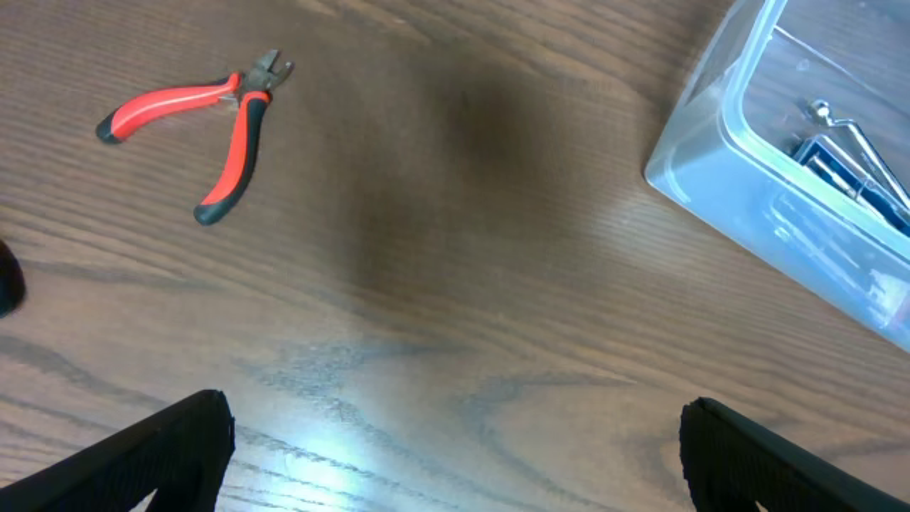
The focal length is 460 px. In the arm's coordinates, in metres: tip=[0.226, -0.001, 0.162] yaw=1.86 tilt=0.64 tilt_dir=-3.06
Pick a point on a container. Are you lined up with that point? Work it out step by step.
Container: at (798, 51)
Spot straight below the gripper: (410, 365)
Offset right in the image ~ 0.275 m
Offset up in the image ~ 0.222 m
Image right, in the arm's axes = (cos(yaw), sin(yaw)) = (cos(1.86), sin(1.86)) = (-0.285, 0.958)
Image up, in the arm's axes = (-sin(yaw), cos(yaw)) = (-0.958, -0.285)
Move = offset right * image right + offset up * image up = 0.275 * (-0.285, 0.958) + 0.222 * (-0.958, -0.285) = (-0.291, 0.200) m
Target = tip + move = (0.226, -0.001) + (-0.291, 0.200) = (-0.065, 0.199) m
Distance to move = sqrt((-0.291)**2 + 0.200**2) = 0.353 m
Lined up (within 0.02 m)? 0.353 >= 0.02, so no
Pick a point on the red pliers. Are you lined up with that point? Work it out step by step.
Red pliers: at (248, 86)
Spot straight below the gripper: (410, 365)
Offset right in the image ~ -0.100 m
Offset up in the image ~ 0.161 m
Image right, in the arm's axes = (cos(yaw), sin(yaw)) = (cos(1.86), sin(1.86)) = (-0.285, 0.958)
Image up, in the arm's axes = (-sin(yaw), cos(yaw)) = (-0.958, -0.285)
Move = offset right * image right + offset up * image up = -0.100 * (-0.285, 0.958) + 0.161 * (-0.958, -0.285) = (-0.126, -0.142) m
Target = tip + move = (0.226, -0.001) + (-0.126, -0.142) = (0.100, -0.143) m
Distance to move = sqrt((-0.126)**2 + (-0.142)**2) = 0.190 m
Lined up (within 0.02 m)? 0.190 >= 0.02, so no
